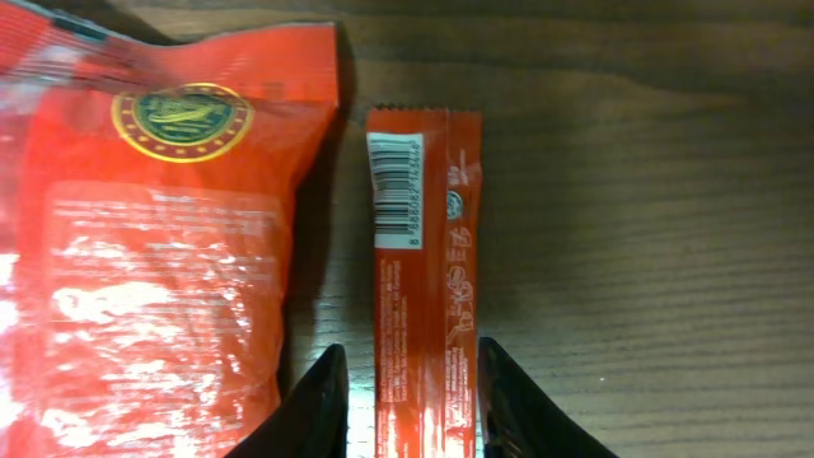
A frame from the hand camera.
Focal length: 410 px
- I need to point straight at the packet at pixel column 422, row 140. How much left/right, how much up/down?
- 0.5 cm to the right, then 4.5 cm up
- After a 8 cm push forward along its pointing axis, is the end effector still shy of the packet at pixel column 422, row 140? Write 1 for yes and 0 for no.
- 0
